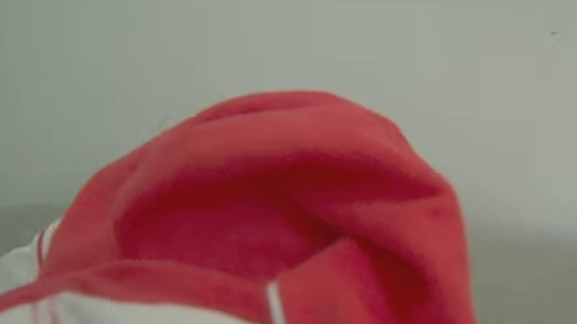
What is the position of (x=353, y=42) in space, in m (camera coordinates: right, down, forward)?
(0.058, -0.108, 0.413)

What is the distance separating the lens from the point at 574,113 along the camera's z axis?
45.5 centimetres

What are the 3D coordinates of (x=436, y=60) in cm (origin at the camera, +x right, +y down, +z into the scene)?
(14.2, -9.9, 42.3)

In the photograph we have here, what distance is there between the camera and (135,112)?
43.1 cm

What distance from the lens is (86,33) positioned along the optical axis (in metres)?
0.393

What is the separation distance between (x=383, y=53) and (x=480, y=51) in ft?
0.318

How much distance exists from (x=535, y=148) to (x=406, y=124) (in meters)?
0.165

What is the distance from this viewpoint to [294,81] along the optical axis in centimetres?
42.8

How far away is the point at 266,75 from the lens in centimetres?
42.3

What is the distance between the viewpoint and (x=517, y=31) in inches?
16.10

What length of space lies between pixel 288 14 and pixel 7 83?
0.239 meters

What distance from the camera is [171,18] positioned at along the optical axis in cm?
39.4

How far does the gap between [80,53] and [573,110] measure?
1.596ft

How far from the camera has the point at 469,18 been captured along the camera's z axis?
403 millimetres

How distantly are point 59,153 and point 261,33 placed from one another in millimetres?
219

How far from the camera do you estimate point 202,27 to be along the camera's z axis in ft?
1.309

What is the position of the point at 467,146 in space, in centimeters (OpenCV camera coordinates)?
(19.7, -2.0, 46.7)

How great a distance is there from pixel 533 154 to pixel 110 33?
0.446 metres
